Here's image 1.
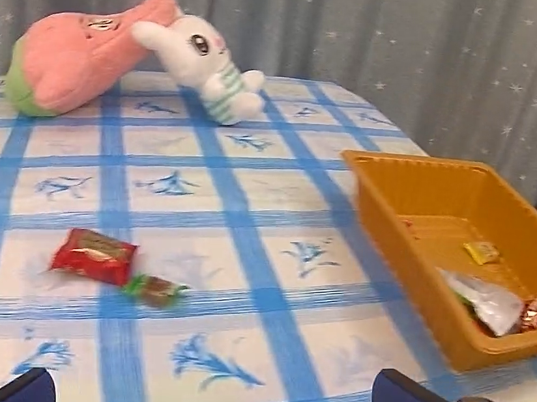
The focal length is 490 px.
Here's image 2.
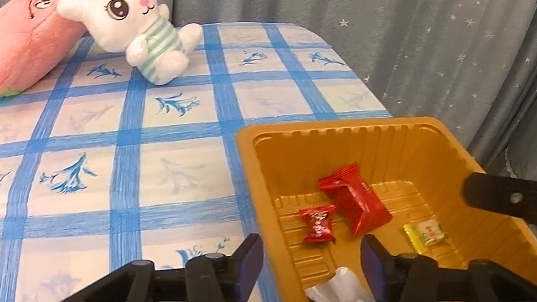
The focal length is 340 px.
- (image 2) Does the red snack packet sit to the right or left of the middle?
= right
